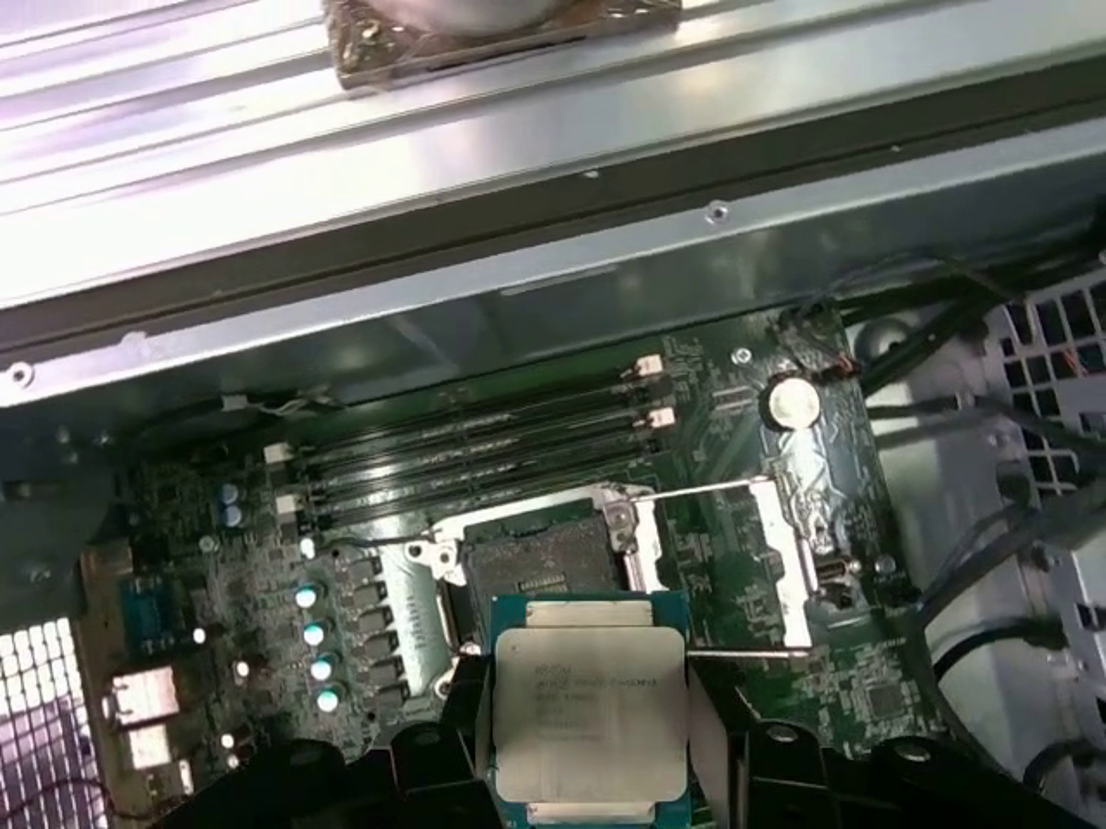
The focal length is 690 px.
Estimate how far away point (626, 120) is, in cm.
31.1
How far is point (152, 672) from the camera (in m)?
0.245
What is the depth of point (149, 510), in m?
0.279
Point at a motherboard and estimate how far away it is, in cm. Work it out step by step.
Position in the image: (313, 570)
Edges: (115, 660), (892, 519)
Apparent size = √((892 - 115)² + (660 - 519)²) = 790 px
Real size ≈ 30.6 cm
Distance = focal length · real size / apparent size = 690 · 30.6 / 790 = 26.7 cm
